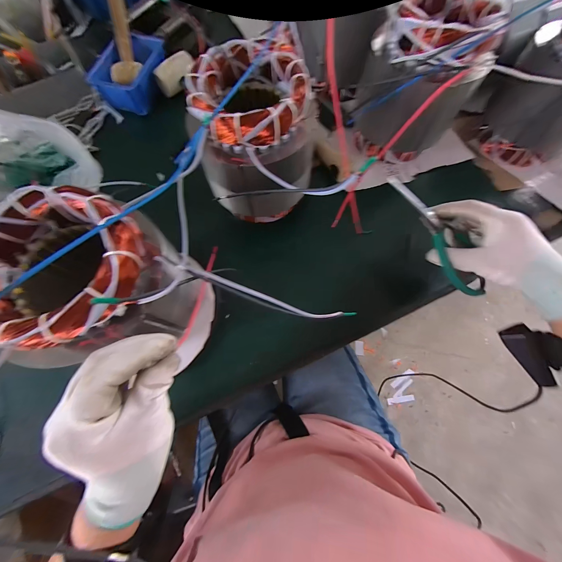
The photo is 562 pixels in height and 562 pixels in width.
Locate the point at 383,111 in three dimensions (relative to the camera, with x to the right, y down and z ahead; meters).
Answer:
(0.164, -0.272, 0.388)

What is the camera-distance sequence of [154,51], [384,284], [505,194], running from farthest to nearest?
[154,51] → [505,194] → [384,284]

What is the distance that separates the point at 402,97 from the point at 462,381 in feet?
3.773

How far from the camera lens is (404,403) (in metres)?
1.006

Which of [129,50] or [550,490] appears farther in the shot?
[550,490]

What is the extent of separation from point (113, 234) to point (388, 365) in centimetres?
110.6

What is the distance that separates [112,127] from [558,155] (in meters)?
0.817

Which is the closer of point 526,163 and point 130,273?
point 130,273

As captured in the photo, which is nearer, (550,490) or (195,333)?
(195,333)

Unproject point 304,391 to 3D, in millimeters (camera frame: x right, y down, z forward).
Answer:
(50, 233, 513)

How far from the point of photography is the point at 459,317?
1138mm

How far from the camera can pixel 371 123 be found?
0.407 m

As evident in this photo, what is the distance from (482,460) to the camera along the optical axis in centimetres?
89.8

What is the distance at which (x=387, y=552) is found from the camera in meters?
0.171

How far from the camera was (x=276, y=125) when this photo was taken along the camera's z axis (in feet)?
0.809

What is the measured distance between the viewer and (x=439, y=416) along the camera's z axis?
38.69 inches

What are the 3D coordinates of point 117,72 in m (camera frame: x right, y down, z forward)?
(-0.300, -0.384, 0.446)

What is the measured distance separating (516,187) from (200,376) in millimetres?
605

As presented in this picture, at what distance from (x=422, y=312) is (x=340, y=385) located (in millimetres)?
848

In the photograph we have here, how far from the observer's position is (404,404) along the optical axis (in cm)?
100.6

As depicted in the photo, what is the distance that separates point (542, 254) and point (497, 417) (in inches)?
45.69

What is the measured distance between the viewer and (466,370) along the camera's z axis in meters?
1.064

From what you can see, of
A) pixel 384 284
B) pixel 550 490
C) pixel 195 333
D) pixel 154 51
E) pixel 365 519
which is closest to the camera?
pixel 365 519
